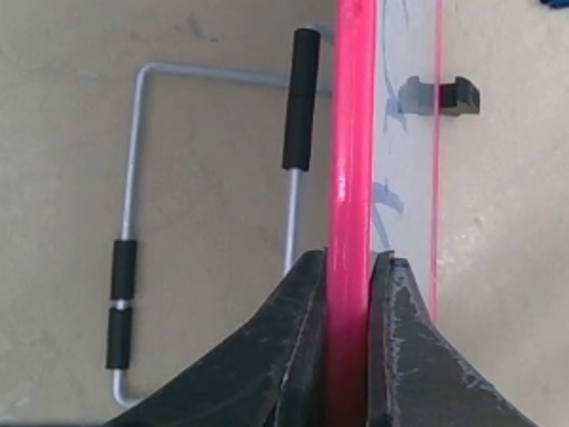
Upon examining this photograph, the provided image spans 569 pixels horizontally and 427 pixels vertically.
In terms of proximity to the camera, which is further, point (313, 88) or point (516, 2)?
point (516, 2)

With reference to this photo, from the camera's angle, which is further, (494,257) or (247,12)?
(494,257)

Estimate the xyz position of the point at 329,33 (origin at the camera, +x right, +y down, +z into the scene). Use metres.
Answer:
(0.024, -0.092, 0.411)

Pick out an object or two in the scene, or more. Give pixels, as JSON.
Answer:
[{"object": "wire stand", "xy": [124, 270]}]

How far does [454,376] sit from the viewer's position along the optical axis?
0.090 metres

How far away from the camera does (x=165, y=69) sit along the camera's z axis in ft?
1.262

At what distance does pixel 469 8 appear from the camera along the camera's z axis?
1.437 feet

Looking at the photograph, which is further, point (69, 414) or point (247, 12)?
point (247, 12)

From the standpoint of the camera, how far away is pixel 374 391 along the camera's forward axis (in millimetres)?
88

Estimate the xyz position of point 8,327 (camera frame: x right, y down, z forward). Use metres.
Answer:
(-0.114, 0.046, 0.366)

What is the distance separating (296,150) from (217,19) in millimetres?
74

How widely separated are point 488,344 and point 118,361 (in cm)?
19.2

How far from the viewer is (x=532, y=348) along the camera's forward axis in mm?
446

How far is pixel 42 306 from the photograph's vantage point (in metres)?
0.370

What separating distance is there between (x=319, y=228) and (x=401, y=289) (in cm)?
28.9

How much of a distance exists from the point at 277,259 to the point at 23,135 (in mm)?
127

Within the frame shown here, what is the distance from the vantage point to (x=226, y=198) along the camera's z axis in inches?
15.52

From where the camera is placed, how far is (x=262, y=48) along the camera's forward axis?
401mm
